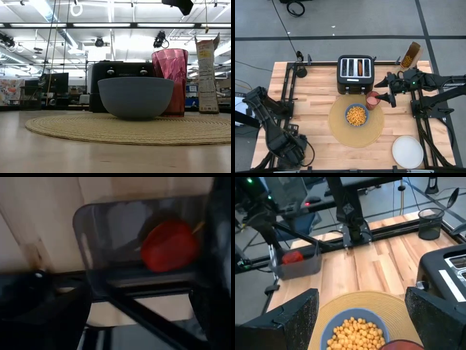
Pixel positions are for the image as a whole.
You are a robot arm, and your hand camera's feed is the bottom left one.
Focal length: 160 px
Q1. For the tool to point directly at the grey bin at column 114, row 230, does it move up or down in the camera picture?
A1. up

Q2. the move, not forward, that aims the claw at the red apple at column 170, row 244?
A2. right by 1.8 inches, up by 0.3 inches

Q3. how far do the fingers have to go forward to get to the red apple at column 170, row 244
A3. 4.6 inches

